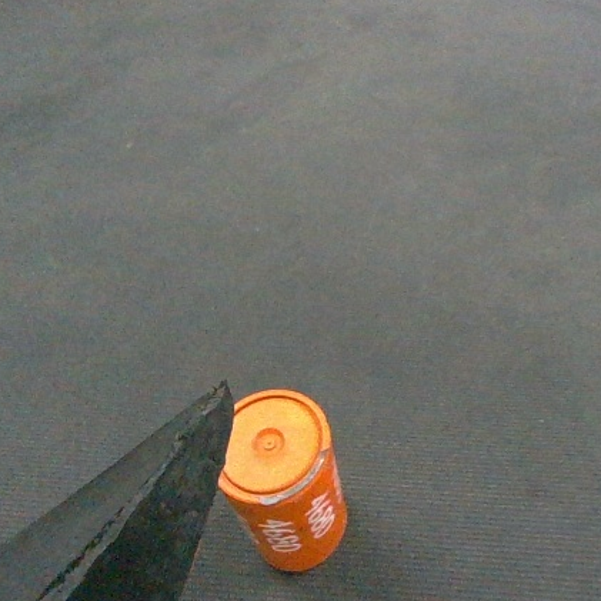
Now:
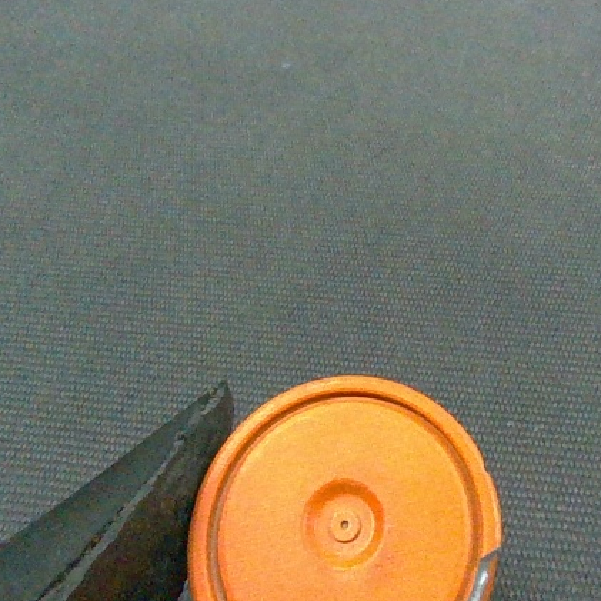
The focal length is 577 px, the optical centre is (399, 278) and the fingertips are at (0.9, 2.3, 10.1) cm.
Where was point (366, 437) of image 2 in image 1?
[278, 411]
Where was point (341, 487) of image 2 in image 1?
[268, 430]
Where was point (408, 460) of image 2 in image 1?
[295, 419]
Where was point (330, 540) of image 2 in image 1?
[262, 449]
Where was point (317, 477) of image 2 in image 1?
[258, 426]
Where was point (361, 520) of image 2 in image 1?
[276, 441]
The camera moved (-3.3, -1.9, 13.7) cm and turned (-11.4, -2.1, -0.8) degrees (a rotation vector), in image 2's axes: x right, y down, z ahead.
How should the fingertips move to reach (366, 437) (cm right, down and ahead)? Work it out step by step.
In image 1: (278, 411)
Lens distortion: small
Without the rotation = (278, 411) rotated by (11.4, 2.1, 0.8) degrees = (302, 292)
Disparity in y = 292 − 437 = -145 px
Pixels from centre = 292 − 278 = 14 px
Depth = (focal length × move down − pixels from centre × move ahead) / disparity = (577 × (-1.9) − 14 × 13.7) / (-145) = (-1096.3 − 191.8) / (-145) = -1288.1 / (-145) = 8.9 cm
Right of the camera = (x − centre x) × depth / focal length = (366 − 399) × 8.9 / 577 = -0.5 cm
Down from the camera = (y − centre y) × depth / focal length = (437 − 278) × 8.9 / 577 = 2.5 cm
Offset = (right, down, depth) − fingertips = (-0.5, 2.5, 8.9) − (0.9, 2.3, 10.1) = (-1.4, 0.2, -1.2) cm
Is that point where the fingertips would close? yes
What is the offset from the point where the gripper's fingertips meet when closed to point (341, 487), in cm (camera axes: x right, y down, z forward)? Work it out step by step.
In image 1: (268, 430)
Lens distortion: small
Without the rotation = (268, 430) rotated by (11.4, 2.1, 0.8) degrees = (293, 310)
Disparity in y = 310 − 487 = -177 px
Pixels from centre = 310 − 278 = 32 px
Depth = (focal length × move down − pixels from centre × move ahead) / disparity = (577 × (-1.9) − 32 × 13.7) / (-177) = (-1096.3 − 438.4) / (-177) = -1534.7 / (-177) = 8.7 cm
Right of the camera = (x − centre x) × depth / focal length = (341 − 399) × 8.7 / 577 = -0.9 cm
Down from the camera = (y − centre y) × depth / focal length = (487 − 278) × 8.7 / 577 = 3.2 cm
Offset = (right, down, depth) − fingertips = (-0.9, 3.2, 8.7) − (0.9, 2.3, 10.1) = (-1.8, 0.9, -1.4) cm
Is that point where the fingertips would close? yes
